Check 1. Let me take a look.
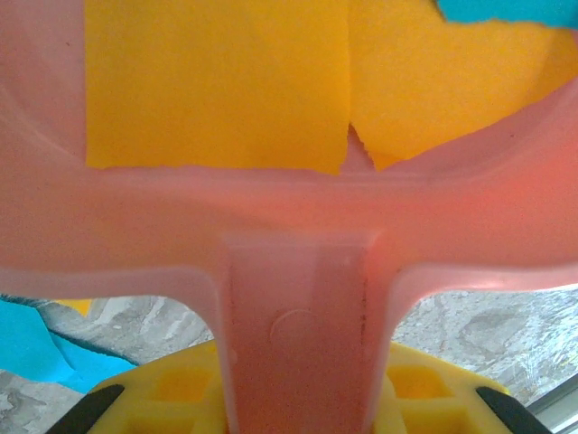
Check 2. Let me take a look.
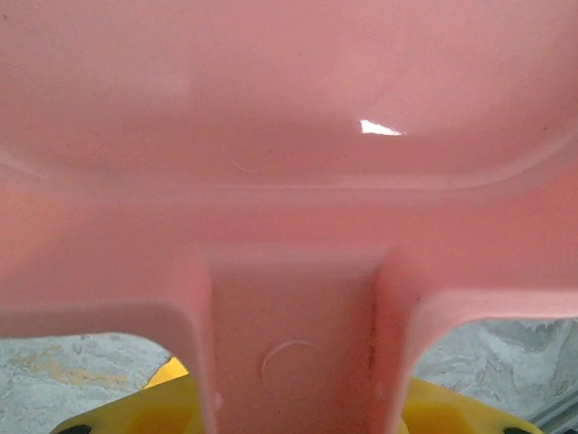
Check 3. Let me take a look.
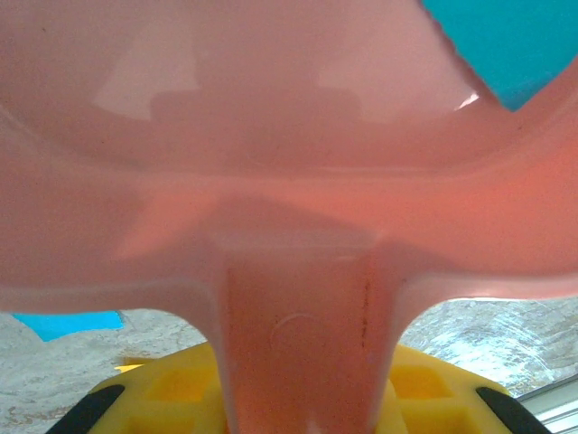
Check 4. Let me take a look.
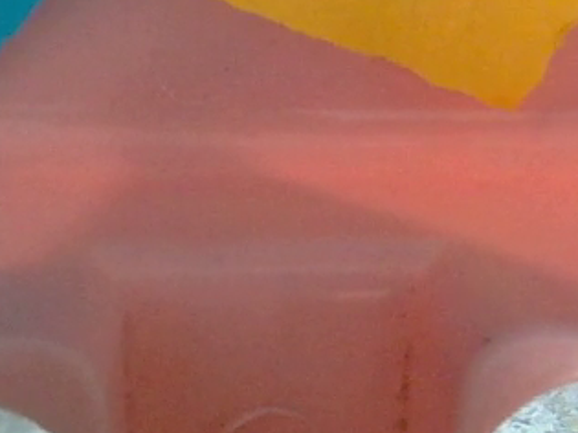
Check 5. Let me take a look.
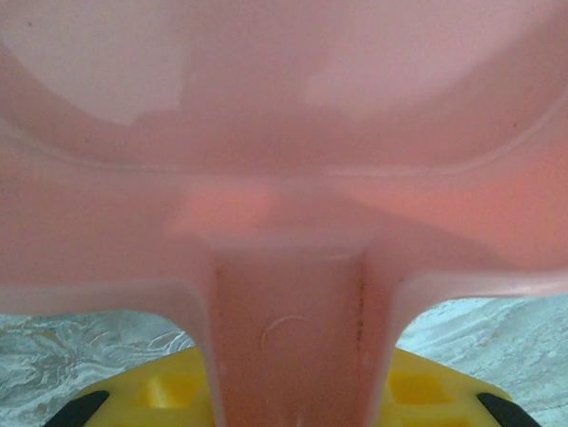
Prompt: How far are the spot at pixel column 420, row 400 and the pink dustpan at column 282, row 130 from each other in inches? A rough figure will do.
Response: 2 in.

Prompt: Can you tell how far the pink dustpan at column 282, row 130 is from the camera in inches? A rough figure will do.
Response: 3 in.

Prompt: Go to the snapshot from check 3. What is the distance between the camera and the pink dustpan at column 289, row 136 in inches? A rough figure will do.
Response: 3 in.

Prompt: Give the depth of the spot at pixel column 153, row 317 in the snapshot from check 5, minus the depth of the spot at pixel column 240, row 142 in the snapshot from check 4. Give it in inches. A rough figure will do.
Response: 4 in.

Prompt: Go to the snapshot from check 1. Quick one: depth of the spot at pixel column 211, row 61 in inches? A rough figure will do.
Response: 3 in.

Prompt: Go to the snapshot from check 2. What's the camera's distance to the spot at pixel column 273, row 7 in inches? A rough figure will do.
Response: 3 in.

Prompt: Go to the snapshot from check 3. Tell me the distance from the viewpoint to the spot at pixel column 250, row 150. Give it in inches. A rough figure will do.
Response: 3 in.

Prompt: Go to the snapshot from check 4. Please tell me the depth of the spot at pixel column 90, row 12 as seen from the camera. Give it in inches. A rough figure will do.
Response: 3 in.

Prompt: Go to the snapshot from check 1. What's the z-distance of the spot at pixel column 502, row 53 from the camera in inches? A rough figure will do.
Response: 3 in.

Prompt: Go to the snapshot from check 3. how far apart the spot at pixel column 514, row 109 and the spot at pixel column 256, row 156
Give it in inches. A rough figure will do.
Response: 2 in.

